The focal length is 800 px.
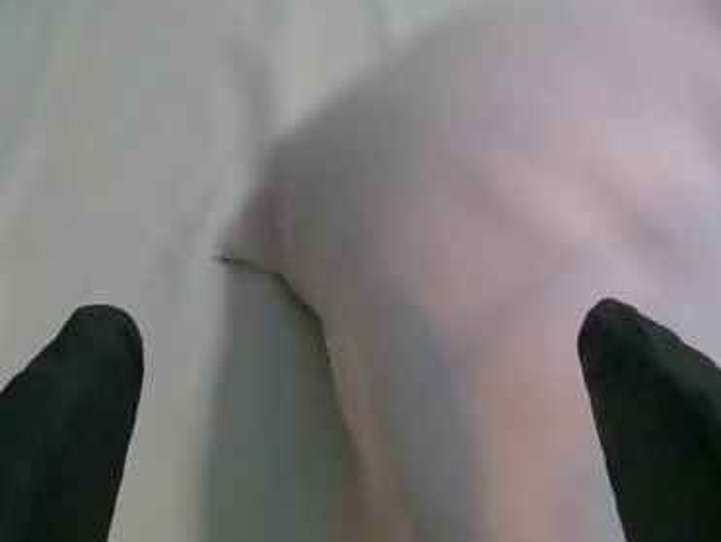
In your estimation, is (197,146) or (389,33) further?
(389,33)

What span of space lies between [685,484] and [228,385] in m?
0.27

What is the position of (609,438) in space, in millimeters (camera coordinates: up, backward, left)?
(-21, -102, -30)

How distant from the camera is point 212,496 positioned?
0.30 m

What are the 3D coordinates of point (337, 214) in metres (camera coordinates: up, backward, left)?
(0.019, -0.277, 0.009)

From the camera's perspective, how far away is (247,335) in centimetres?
36.2

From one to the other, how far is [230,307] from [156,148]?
16.1 cm

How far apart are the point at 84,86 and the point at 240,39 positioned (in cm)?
12.5

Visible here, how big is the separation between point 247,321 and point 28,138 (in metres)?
0.23

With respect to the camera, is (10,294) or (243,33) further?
(243,33)

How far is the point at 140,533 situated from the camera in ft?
0.94

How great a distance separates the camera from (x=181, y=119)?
1.701 feet

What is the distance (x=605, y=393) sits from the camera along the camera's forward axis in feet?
0.34

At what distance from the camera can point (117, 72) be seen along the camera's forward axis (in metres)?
0.57

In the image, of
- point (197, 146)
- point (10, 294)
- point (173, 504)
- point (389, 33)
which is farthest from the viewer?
point (389, 33)

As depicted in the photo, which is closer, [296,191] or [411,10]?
[296,191]

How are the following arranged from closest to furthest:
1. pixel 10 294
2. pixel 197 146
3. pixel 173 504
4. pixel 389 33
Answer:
pixel 173 504, pixel 10 294, pixel 197 146, pixel 389 33

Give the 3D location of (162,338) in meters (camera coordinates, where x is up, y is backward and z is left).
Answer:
(-0.031, -0.361, 0.091)

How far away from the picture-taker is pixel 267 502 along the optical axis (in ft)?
0.97

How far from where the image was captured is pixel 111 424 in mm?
91

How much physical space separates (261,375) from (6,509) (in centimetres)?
27.9

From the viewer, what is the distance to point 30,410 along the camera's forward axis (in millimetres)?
77

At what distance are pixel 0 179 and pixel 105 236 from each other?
0.316 feet
